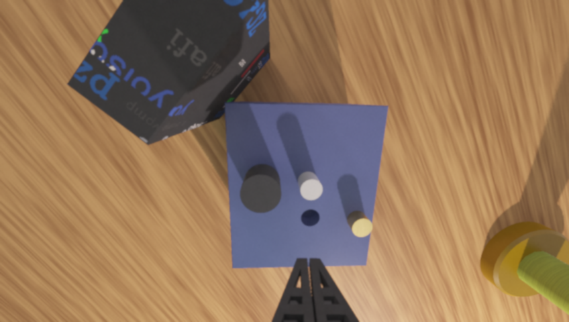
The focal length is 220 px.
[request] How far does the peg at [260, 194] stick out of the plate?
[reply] 0.9 inches
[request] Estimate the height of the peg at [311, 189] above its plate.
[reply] 0.6 inches
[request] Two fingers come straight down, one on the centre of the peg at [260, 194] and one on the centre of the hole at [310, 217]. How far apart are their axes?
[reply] 1.7 inches
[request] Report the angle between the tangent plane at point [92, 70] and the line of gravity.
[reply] 90°
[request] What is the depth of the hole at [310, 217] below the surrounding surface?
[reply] 0.5 inches
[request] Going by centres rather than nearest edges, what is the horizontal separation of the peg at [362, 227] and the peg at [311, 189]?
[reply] 1.8 inches
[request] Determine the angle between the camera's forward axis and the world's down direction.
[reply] 16°
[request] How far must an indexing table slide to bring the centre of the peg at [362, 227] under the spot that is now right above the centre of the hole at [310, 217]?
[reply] 1.3 inches
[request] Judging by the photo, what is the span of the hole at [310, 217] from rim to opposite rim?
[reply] 0.5 inches
